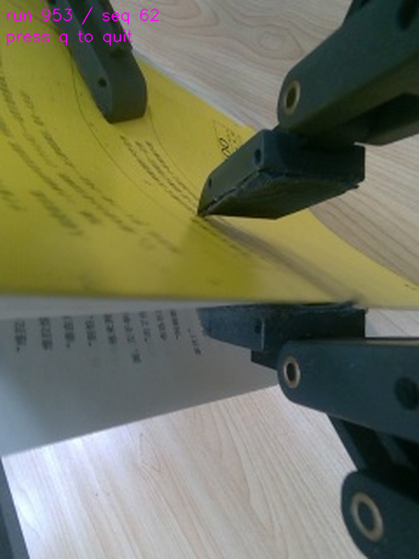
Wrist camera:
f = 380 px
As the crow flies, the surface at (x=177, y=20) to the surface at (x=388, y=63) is 37 cm.
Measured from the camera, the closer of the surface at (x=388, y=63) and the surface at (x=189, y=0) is the surface at (x=388, y=63).
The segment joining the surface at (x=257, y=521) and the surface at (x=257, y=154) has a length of 22 cm.
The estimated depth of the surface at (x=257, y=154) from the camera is 7 cm.
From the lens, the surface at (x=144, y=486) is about 27 cm away.
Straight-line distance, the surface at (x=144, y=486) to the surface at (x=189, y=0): 41 cm.
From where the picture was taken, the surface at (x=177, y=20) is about 35 cm away.
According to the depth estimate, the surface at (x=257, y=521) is 22 cm from the camera.
